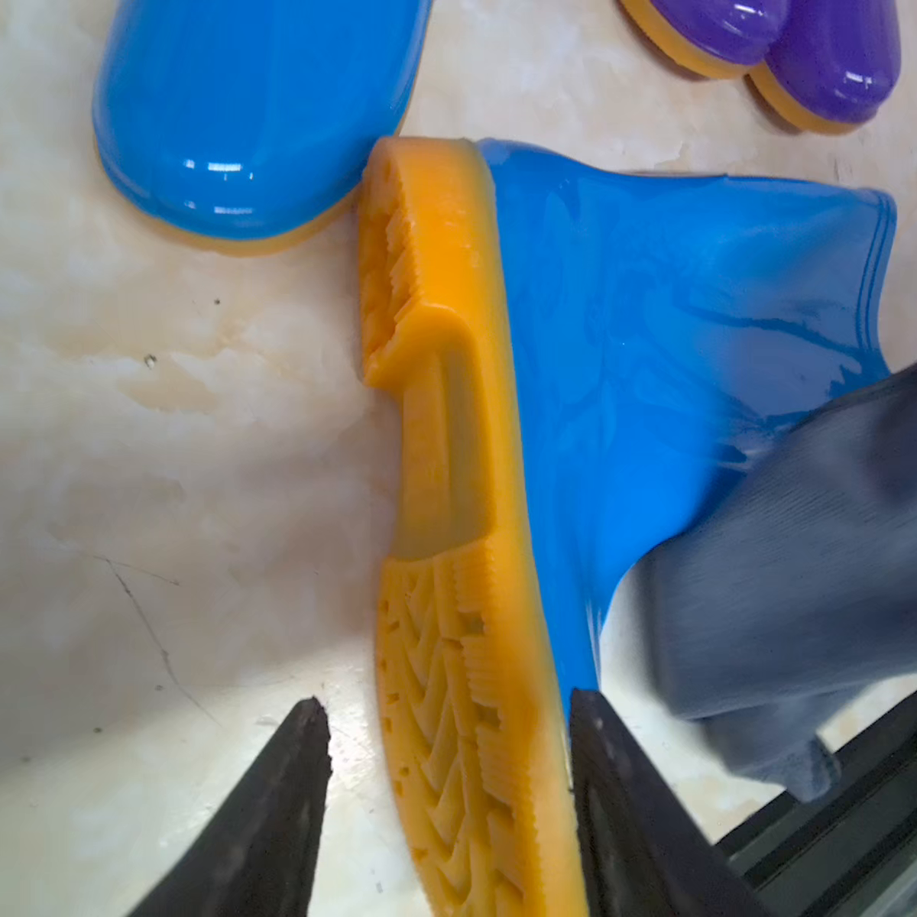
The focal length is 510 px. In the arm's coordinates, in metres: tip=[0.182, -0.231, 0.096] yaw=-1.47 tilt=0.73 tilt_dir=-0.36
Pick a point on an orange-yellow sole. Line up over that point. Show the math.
Orange-yellow sole: pixel (473, 730)
Going straight down, the gripper lands at: (348, 643)
Offset right in the picture ≈ 0.016 m
Offset up in the picture ≈ -0.008 m
Picture right, in the arm's axes = (cos(yaw), sin(yaw)) = (cos(-1.47), sin(-1.47)) = (0.101, -0.995)
Picture up, in the arm's axes = (-sin(yaw), cos(yaw)) = (0.995, 0.101)
Move = offset right * picture right + offset up * picture up = 0.016 * (0.101, -0.995) + (-0.008) * (0.995, 0.101) = (-0.006, -0.017) m
New position = tip + move = (0.182, -0.231) + (-0.006, -0.017) = (0.176, -0.248) m
Distance to move = sqrt((-0.006)^2 + (-0.017)^2) = 0.018 m
Lined up before moving (within 0.02 m)? 0.018 < 0.02, so yes
